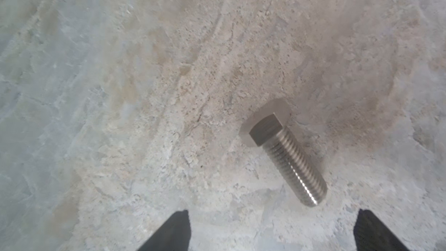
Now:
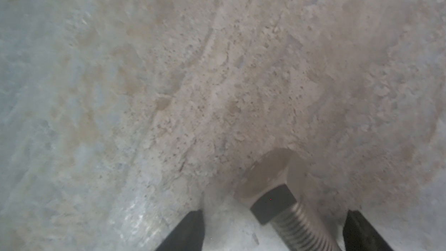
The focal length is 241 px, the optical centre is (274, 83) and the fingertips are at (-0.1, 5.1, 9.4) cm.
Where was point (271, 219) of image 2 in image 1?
[263, 143]
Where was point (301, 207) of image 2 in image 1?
[286, 132]
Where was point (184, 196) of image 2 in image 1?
[201, 141]
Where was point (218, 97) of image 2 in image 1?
[225, 64]
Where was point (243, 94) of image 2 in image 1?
[244, 61]
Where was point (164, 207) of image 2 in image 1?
[186, 150]
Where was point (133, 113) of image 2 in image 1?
[163, 78]
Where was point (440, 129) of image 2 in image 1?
[396, 84]
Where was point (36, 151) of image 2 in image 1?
[92, 108]
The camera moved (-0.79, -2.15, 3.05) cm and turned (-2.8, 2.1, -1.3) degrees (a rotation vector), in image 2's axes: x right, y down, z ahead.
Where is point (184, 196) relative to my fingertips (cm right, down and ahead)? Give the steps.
Same point in image 1: (201, 141)
Lens distortion: small
Without the rotation = (201, 141) rotated by (2.8, -2.1, 1.3) degrees = (191, 128)
Parallax in y = 128 - 196 = -68 px
Pixels from centre = 128 - 83 = 45 px
Depth = (focal length · move down - pixels from centre · move ahead) / parallax = (241 · (-2.15) - 45 · 3.05) / (-68) = (-518.15 - 137.25) / (-68) = -655.4 / (-68) = 9.6 cm
Right of the camera ≈ -3.6 cm
Down from the camera ≈ 4.2 cm
Offset = (right, down, depth) - fingertips = (-3.6, 4.2, 9.6) - (-0.1, 5.1, 9.4) = (-3.5, -0.9, 0.2) cm
Between the fingers? maybe
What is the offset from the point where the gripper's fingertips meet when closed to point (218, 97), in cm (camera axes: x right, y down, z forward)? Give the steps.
Same point in image 1: (225, 64)
Lens distortion: small
Without the rotation = (225, 64) rotated by (2.8, -2.1, 1.3) degrees = (216, 51)
Parallax in y = 51 - 97 = -46 px
Pixels from centre = 51 - 83 = -32 px
Depth = (focal length · move down - pixels from centre · move ahead) / parallax = (241 · (-2.15) - (-32) · 3.05) / (-46) = (-518.15 - (-97.6)) / (-46) = -420.55 / (-46) = 9.1 cm
Right of the camera = (x - centre x) · depth / focal length = (218 - 274) · 9.1 / 241 = -2.1 cm
Down from the camera = (y - centre y) · depth / focal length = (97 - 83) · 9.1 / 241 = 0.5 cm
Offset = (right, down, depth) - fingertips = (-2.1, 0.5, 9.1) - (-0.1, 5.1, 9.4) = (-2.0, -4.6, -0.3) cm
Between the fingers? no
